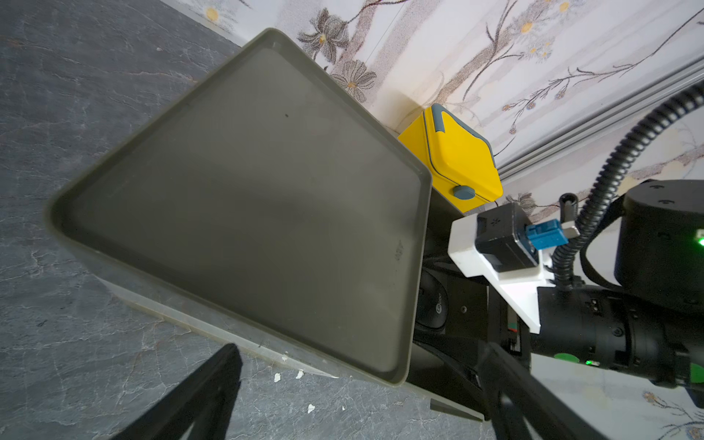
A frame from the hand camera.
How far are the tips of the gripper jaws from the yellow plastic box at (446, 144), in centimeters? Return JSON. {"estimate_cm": 44.4}
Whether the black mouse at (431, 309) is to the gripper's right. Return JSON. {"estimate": true}
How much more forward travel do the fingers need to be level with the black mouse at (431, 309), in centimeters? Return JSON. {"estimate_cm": 12.5}
